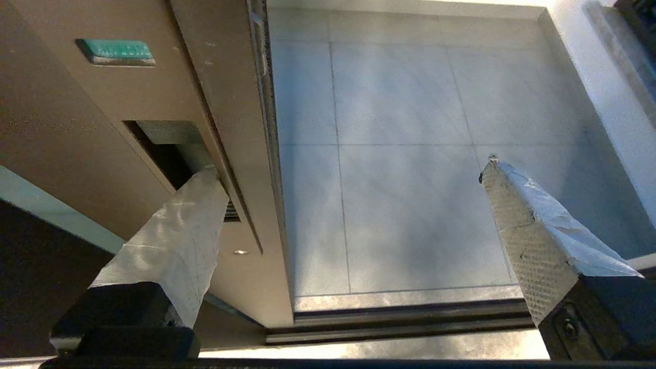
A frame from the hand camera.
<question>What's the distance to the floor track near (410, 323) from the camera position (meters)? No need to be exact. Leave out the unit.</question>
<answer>1.09</answer>
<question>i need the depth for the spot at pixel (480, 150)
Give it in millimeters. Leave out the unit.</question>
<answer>1409</answer>
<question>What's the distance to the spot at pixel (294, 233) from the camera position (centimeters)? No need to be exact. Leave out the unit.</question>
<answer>121</answer>
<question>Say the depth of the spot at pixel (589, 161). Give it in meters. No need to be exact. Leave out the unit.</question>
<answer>1.41</answer>
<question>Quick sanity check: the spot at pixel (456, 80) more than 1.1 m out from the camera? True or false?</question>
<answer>true</answer>
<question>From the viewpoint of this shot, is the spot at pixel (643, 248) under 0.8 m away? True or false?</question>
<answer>false</answer>
